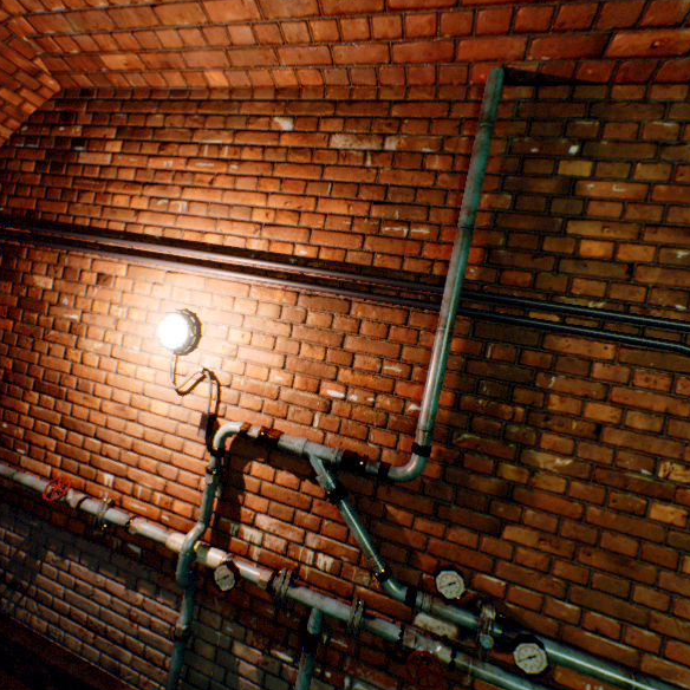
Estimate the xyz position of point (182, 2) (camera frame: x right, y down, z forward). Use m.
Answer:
(-0.82, -1.73, 1.88)

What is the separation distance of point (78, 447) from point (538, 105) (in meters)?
3.38

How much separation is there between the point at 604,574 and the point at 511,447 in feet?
2.13

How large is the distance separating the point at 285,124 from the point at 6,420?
2.86 m

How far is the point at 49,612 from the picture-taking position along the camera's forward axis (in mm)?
2515

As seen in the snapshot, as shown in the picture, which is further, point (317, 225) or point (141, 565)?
point (141, 565)

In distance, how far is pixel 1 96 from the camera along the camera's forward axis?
2580 mm

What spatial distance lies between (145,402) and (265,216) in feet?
4.57

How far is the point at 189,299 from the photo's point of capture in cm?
234

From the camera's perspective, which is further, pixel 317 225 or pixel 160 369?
pixel 160 369

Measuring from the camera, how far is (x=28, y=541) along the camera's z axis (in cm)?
259

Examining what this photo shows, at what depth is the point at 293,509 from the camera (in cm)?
210

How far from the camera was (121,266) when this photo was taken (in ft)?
8.17

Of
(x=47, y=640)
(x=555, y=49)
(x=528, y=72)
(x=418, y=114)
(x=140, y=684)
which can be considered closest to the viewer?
(x=555, y=49)

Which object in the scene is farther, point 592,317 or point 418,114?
point 418,114

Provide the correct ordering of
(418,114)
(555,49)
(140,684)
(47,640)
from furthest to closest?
(47,640), (140,684), (418,114), (555,49)

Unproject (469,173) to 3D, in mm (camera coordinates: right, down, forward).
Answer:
(604, -837, 1852)

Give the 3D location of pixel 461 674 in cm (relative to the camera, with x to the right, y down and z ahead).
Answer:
(56, 158, 184)

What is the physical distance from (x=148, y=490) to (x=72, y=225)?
191 cm

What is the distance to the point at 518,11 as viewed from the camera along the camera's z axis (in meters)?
1.59

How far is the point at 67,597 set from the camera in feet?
8.13

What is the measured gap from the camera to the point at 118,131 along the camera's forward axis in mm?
2549

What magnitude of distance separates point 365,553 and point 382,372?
0.90 meters
